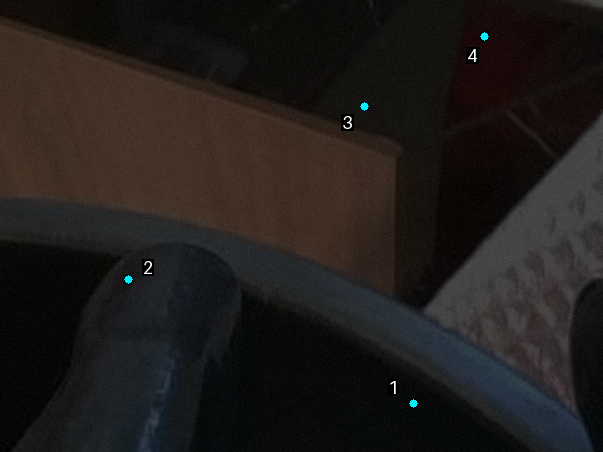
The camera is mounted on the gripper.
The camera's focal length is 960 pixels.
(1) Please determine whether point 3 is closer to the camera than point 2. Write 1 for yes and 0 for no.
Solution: 0
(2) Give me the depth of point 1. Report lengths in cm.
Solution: roughly 14.6 centimetres
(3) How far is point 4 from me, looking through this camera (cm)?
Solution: roughly 37.0 centimetres
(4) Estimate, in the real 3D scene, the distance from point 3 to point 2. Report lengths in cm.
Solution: roughly 36.0 centimetres
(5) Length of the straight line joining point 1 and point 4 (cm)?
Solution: roughly 25.2 centimetres
